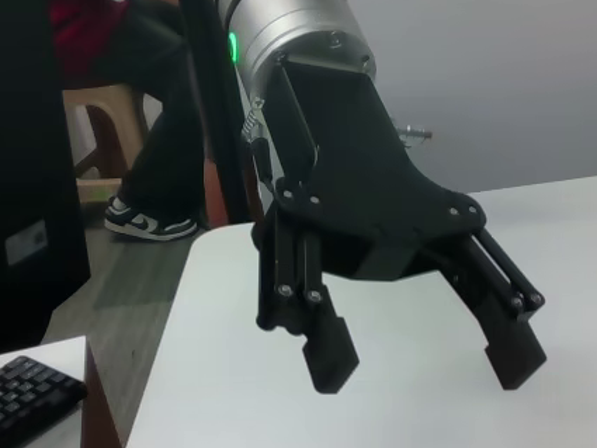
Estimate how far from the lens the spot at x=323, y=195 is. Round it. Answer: about 12 inches
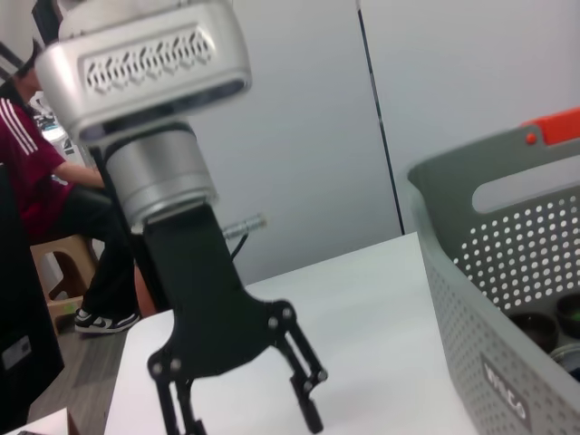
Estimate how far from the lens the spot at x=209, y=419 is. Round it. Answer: about 20 inches
